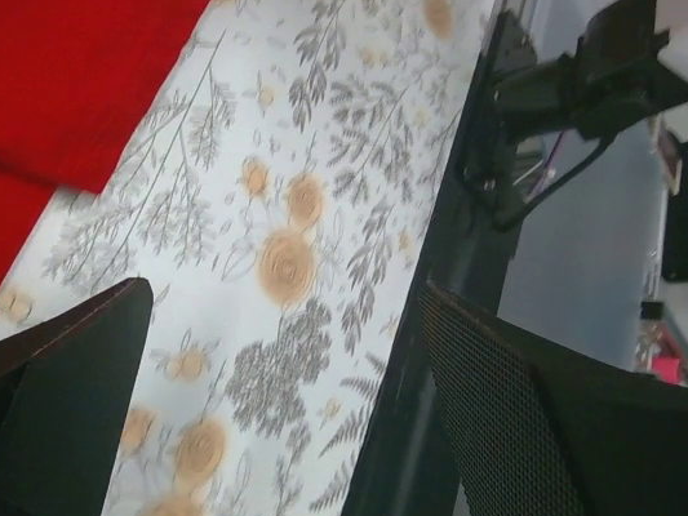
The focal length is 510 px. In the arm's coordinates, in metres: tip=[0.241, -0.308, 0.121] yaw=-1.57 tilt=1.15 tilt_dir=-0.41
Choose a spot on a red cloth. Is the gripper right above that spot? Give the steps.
Red cloth: at (35, 30)
Spot straight below the gripper: (129, 288)
Offset right in the picture: about -0.049 m
Offset up in the picture: about 0.101 m
Picture right, in the arm's axes = (cos(yaw), sin(yaw)) = (cos(-1.57), sin(-1.57)) = (0.001, -1.000)
Picture up, in the arm's axes = (-sin(yaw), cos(yaw)) = (1.000, 0.001)
Move = offset right * picture right + offset up * picture up = -0.049 * (0.001, -1.000) + 0.101 * (1.000, 0.001) = (0.101, 0.049) m
Goal = tip + move = (0.241, -0.308) + (0.101, 0.049) = (0.342, -0.259) m
Distance to move = sqrt(0.101^2 + 0.049^2) = 0.112 m
Lined up (within 0.02 m)? 0.112 >= 0.02, so no
